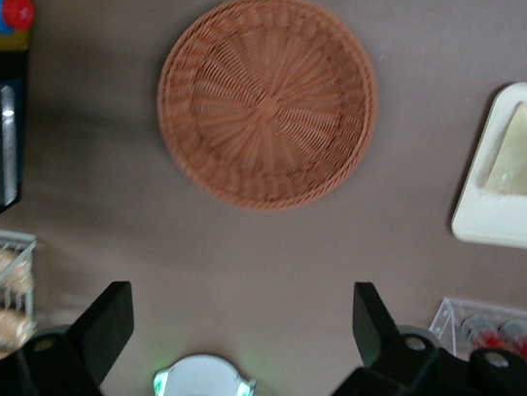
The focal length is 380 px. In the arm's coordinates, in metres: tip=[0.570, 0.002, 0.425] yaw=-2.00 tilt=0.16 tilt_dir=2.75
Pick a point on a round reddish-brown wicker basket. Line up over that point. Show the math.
Round reddish-brown wicker basket: pixel (267, 103)
Spot straight below the gripper: (261, 112)
Offset right in the picture ≈ 0.009 m
Offset up in the picture ≈ 0.013 m
Picture right, in the arm's axes = (cos(yaw), sin(yaw)) = (cos(-2.00), sin(-2.00)) = (-0.416, -0.909)
Picture up, in the arm's axes = (-sin(yaw), cos(yaw)) = (0.909, -0.416)
Move = offset right × picture right + offset up × picture up = 0.009 × (-0.416, -0.909) + 0.013 × (0.909, -0.416) = (0.008, -0.014) m
Target = tip + move = (0.570, 0.002) + (0.008, -0.014) = (0.578, -0.012) m
Distance to move = √(0.008² + (-0.014)²) = 0.016 m
Lined up already (within 0.02 m)? 0.016 < 0.02, so yes
